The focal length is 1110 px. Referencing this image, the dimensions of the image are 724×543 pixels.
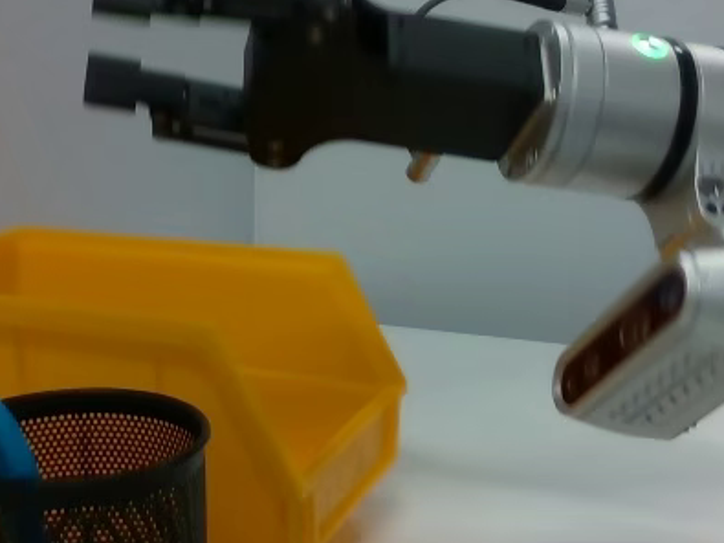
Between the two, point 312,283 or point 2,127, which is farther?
point 2,127

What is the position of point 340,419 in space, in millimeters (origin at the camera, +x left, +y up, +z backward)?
(10, -69, -522)

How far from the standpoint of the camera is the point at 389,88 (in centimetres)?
35.9

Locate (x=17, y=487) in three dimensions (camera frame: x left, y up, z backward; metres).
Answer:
(0.092, -0.058, -0.294)

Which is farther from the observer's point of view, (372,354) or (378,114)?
(372,354)

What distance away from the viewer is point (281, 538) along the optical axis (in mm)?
412

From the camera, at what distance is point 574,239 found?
906 millimetres

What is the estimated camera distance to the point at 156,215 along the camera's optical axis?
77.4 cm

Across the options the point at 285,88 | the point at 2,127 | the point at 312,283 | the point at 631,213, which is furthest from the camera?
the point at 631,213

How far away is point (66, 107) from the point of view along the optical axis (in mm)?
654

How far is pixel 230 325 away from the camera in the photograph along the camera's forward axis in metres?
0.540

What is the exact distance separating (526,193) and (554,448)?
324 millimetres

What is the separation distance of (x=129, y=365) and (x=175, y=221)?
1.304 ft

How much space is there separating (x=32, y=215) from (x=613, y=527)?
0.356 meters

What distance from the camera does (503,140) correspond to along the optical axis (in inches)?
14.66

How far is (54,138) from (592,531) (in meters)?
0.368

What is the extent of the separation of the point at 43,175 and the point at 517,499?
322 mm

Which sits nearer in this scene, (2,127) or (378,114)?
(378,114)

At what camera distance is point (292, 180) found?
0.929 meters

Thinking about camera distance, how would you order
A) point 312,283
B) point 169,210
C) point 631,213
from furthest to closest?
point 631,213, point 169,210, point 312,283

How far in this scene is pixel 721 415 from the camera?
0.684m

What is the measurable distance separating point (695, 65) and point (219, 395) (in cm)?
19.6

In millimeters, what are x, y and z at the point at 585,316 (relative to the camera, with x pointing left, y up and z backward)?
(-180, -37, -919)
